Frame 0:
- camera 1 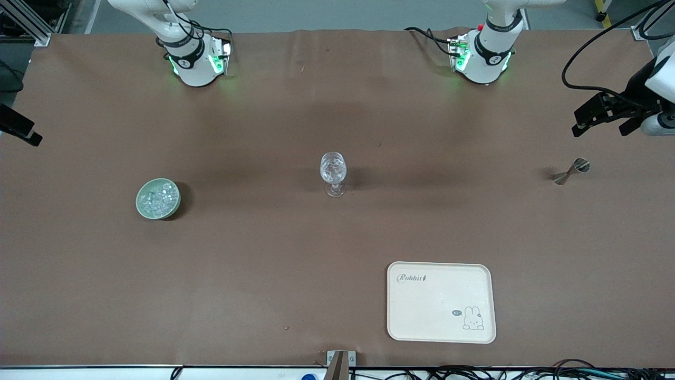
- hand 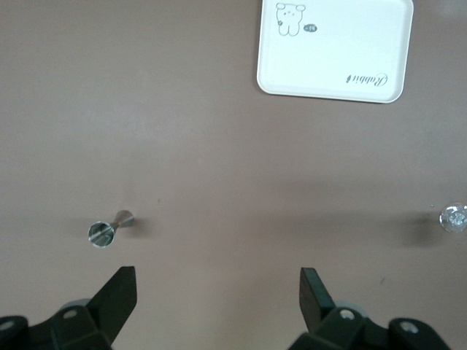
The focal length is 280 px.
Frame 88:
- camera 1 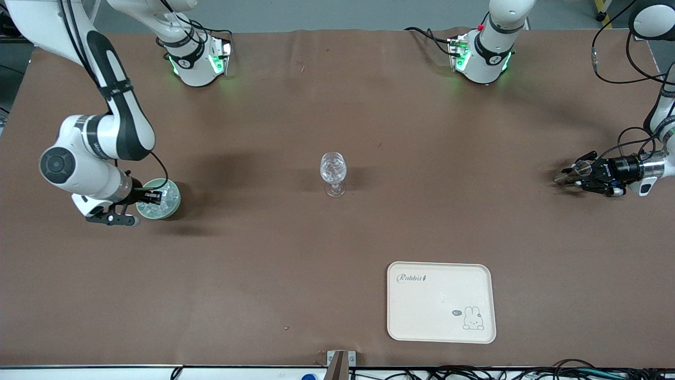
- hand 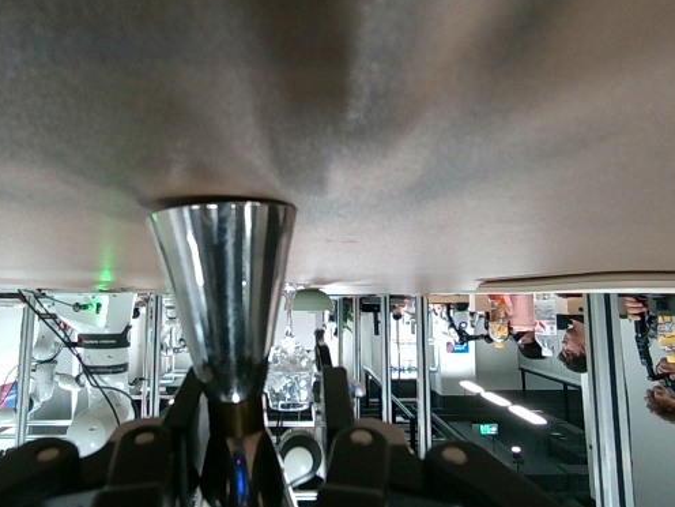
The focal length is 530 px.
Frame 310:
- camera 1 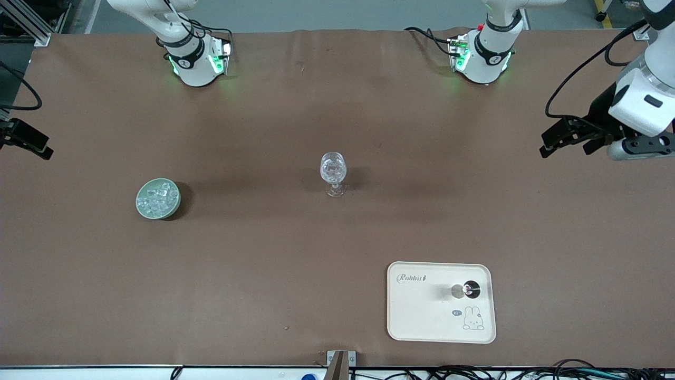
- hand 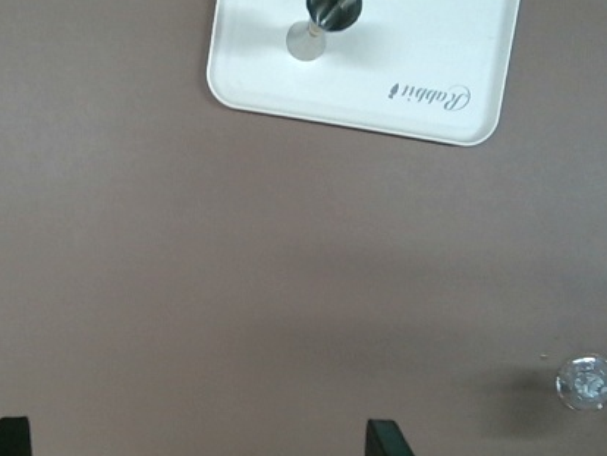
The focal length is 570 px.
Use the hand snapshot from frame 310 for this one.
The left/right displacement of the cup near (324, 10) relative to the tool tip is 0.084 metres right.
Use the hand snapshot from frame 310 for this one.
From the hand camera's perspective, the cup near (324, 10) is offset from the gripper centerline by 0.222 metres up.
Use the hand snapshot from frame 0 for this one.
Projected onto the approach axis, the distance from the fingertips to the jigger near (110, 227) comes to 0.350 metres.
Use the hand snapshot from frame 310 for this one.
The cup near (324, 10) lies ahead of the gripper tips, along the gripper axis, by 0.319 metres.
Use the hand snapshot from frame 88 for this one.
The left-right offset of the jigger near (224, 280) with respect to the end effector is 0.007 metres left.
